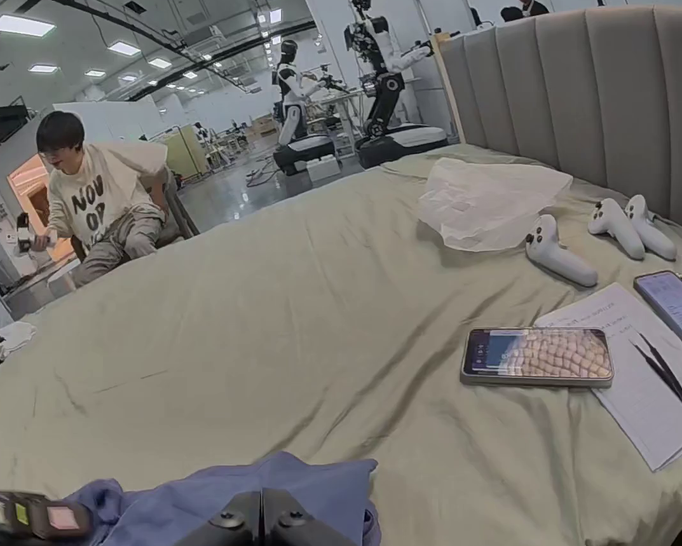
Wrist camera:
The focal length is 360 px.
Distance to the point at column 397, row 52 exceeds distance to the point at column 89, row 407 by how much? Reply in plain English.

6.4 ft.

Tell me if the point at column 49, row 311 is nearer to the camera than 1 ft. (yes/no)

no

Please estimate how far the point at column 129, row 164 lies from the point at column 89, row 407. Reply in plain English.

Looks like 4.6 ft.

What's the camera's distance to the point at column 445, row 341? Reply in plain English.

1.3 ft or so.

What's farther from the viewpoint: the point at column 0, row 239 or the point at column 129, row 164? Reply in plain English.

the point at column 0, row 239

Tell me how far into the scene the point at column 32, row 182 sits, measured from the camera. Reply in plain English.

Maybe 18.1 ft.

